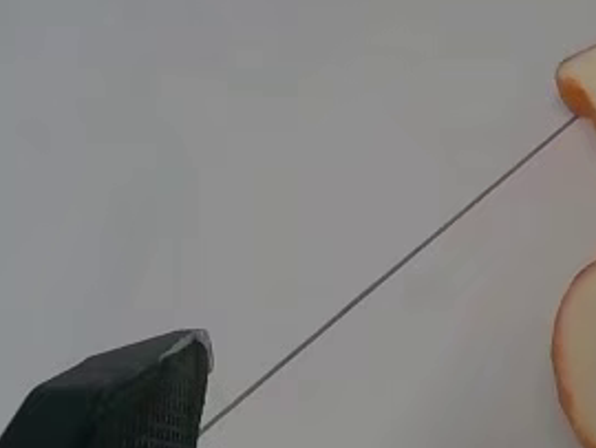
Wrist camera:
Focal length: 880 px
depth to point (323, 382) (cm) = 21
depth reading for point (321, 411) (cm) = 20
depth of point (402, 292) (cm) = 21
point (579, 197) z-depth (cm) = 19
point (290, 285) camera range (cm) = 23
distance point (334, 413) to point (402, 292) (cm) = 3
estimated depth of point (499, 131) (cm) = 22
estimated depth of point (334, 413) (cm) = 20
